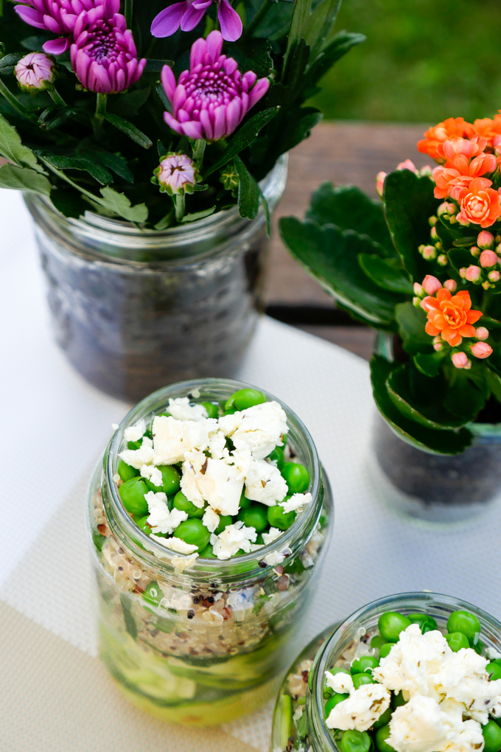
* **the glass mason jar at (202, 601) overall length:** 5 inches
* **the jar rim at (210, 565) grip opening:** 3 inches
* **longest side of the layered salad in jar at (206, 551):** 5 inches
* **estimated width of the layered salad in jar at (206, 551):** 3 inches
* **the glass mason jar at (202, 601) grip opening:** 3 inches
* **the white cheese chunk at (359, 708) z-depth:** 14 inches
